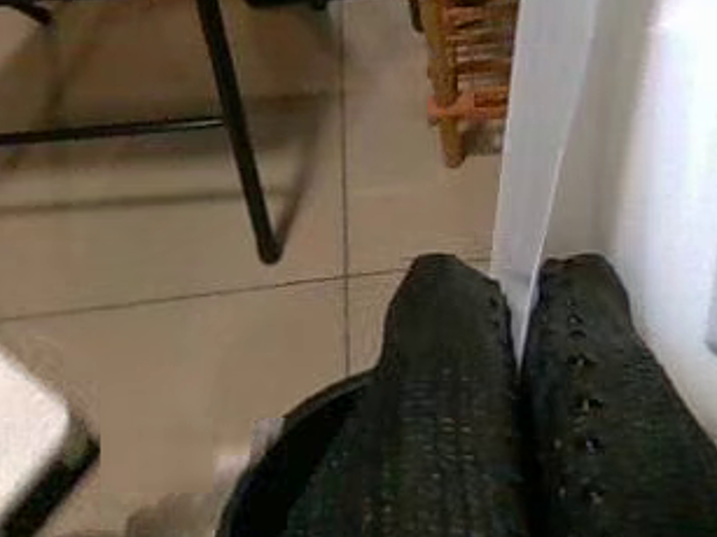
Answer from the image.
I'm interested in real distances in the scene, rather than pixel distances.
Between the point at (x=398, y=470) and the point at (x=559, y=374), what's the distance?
About 1.4 cm.
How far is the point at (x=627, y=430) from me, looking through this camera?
About 6.4 cm.
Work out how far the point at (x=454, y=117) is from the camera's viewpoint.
About 93.9 cm.
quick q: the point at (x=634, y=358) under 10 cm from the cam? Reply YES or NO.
YES.
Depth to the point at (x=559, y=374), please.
About 7.0 cm.
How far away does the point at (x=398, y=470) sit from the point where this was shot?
About 6.5 cm.
